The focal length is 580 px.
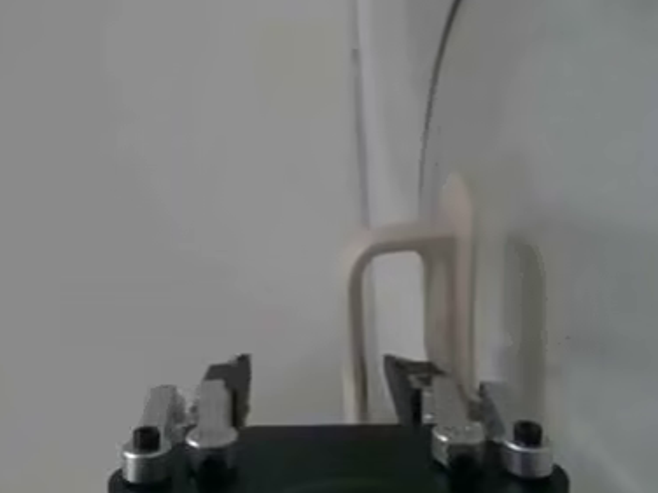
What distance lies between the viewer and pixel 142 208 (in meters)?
0.575

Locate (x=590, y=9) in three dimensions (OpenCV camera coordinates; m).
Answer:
(0.072, -0.066, 0.163)

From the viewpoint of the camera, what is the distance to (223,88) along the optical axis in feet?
1.844

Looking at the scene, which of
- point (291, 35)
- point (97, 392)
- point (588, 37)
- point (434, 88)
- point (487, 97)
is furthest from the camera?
point (97, 392)

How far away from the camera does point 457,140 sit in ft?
0.917

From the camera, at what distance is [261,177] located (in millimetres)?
581

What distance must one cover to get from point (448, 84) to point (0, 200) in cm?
48.1

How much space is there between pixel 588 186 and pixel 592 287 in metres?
0.030

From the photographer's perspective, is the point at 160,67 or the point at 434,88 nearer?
the point at 434,88

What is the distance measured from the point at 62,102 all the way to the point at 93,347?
0.255m

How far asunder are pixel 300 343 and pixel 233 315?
7.7 cm

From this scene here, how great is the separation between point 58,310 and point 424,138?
17.50 inches

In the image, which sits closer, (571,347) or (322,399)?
(571,347)

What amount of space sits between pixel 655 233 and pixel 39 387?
2.031ft

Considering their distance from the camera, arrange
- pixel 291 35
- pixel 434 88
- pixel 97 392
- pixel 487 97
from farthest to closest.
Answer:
pixel 97 392
pixel 291 35
pixel 434 88
pixel 487 97

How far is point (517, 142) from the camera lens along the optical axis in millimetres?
216

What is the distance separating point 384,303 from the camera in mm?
539

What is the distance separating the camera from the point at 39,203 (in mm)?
564

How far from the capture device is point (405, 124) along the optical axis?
0.396 m

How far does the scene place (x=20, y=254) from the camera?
0.571 metres

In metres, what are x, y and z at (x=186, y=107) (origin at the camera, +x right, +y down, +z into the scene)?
(-0.143, -0.138, 0.562)

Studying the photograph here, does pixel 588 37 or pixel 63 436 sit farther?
pixel 63 436

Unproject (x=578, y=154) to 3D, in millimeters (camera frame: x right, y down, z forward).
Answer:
(75, -28, 178)
